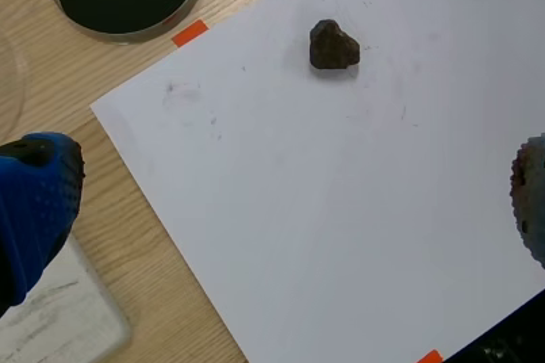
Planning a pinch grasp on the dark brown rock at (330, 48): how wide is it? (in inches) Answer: 1.0
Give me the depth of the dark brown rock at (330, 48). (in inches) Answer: 10.8
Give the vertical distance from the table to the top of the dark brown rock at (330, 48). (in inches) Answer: 0.8
